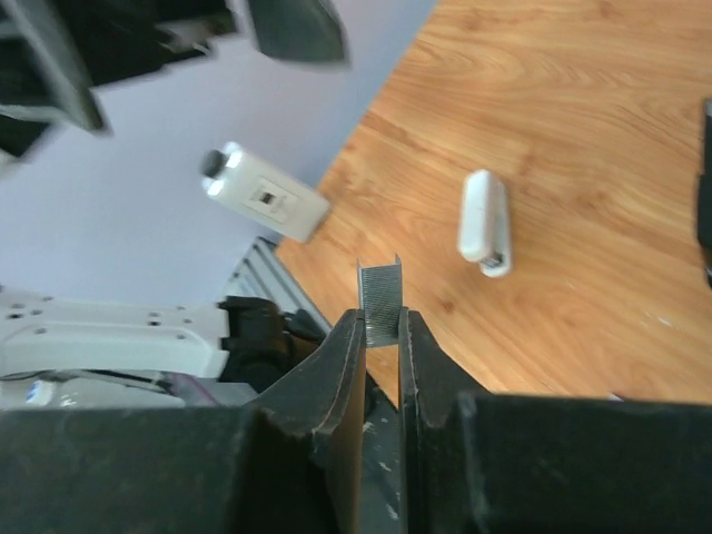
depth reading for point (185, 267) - 30.7 inches
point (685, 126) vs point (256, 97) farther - point (256, 97)
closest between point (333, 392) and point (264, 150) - point (333, 392)
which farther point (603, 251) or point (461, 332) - point (461, 332)
